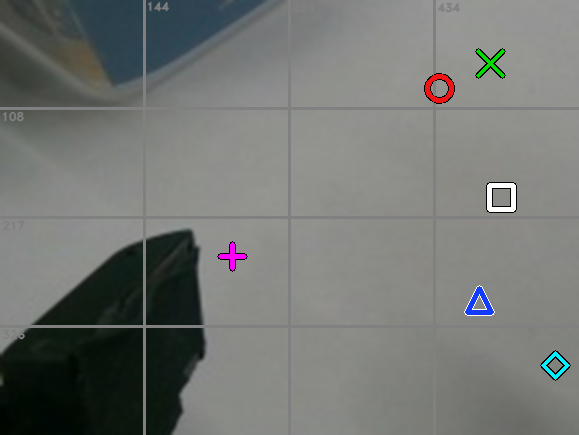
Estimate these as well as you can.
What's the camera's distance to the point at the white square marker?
The camera is 16.1 cm from the point at the white square marker.
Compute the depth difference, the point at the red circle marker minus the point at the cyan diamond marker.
Depth difference is 5.5 cm.
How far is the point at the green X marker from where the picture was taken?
19.0 cm, roughly.
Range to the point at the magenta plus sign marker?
Approximately 16.5 cm.
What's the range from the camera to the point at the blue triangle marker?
Looks like 14.5 cm.
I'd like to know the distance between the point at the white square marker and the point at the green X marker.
roughly 5.5 cm
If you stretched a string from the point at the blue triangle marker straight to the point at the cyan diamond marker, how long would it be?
Somewhere around 2.4 cm.
